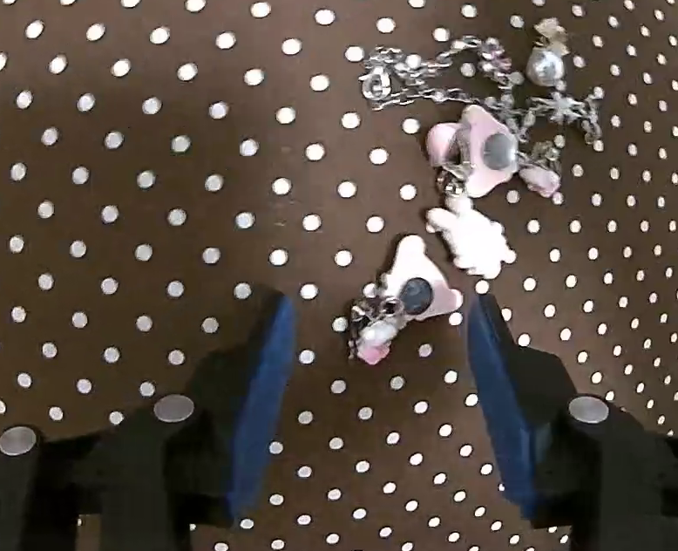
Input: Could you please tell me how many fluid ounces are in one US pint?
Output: There are 16 US fluid ounces in one US pint.
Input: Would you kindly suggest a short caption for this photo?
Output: Gripper above charms and chains
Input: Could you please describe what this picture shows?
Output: Two dark gripper fingers with blue inner pads reach towards small pink and white charms, beads and silvery chains lying on a brown surface with white dots.
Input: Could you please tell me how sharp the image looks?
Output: Somewhat soft and grainy
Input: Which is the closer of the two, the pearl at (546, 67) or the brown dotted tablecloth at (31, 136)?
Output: the brown dotted tablecloth
